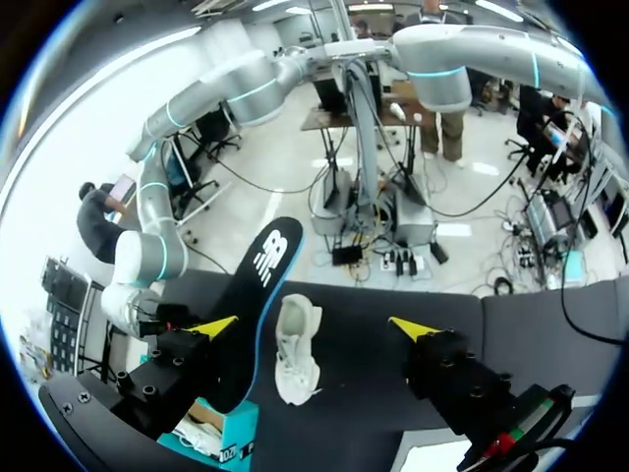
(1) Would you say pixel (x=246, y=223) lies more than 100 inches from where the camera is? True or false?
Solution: False
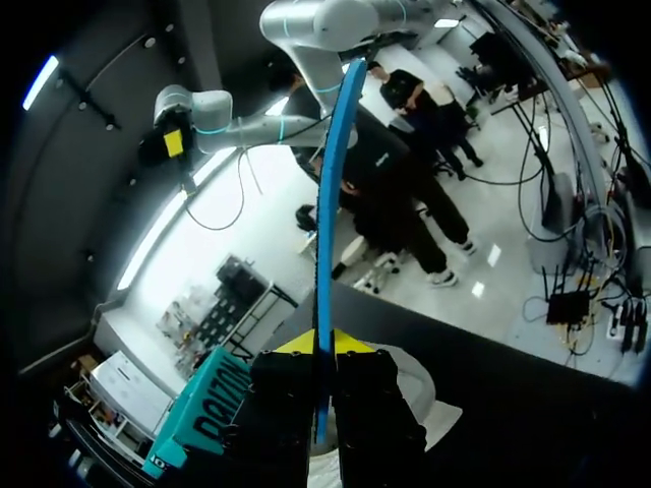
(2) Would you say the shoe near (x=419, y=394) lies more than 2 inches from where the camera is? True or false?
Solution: True
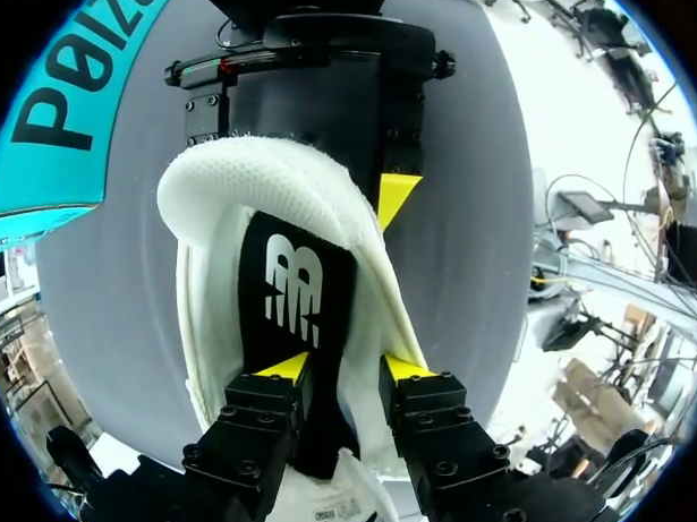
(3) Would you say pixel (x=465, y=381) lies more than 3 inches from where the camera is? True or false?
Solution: True
